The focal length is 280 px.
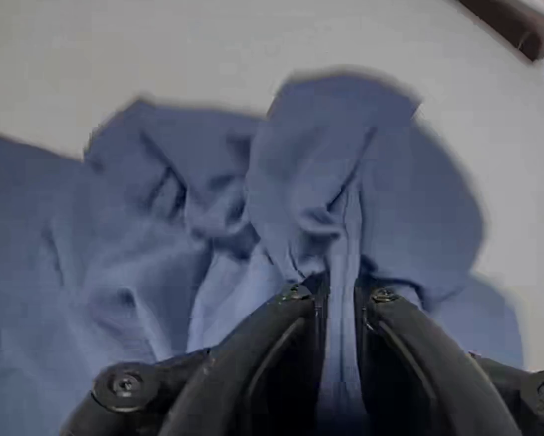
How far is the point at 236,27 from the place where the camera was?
243mm

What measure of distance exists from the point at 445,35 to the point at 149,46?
406mm

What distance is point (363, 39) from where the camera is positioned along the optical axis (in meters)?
0.26

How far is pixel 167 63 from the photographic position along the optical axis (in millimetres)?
209

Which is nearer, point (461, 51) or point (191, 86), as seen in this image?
point (191, 86)

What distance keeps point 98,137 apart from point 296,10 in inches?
10.43

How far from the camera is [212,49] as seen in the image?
22.1 centimetres

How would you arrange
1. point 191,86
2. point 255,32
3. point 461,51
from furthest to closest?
point 461,51
point 255,32
point 191,86

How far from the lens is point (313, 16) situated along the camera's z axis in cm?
27.1

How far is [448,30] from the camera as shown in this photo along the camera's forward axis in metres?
0.31

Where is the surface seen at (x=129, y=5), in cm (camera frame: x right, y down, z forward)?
(-19.7, -23.8, 25.9)

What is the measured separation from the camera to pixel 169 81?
0.20m

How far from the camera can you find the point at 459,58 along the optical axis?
0.27 metres

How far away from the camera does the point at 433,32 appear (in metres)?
0.30

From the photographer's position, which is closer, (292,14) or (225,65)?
(225,65)

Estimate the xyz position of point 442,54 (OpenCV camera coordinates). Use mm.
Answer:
(212, -206, 269)

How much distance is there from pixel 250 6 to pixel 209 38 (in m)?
0.09

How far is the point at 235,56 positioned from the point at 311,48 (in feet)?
0.25

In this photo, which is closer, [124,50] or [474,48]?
[124,50]

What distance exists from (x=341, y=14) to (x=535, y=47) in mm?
1372

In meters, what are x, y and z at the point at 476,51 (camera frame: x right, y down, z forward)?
(0.304, -0.249, 0.295)

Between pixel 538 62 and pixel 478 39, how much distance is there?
3.770 ft

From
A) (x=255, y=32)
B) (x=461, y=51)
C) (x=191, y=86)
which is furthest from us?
(x=461, y=51)
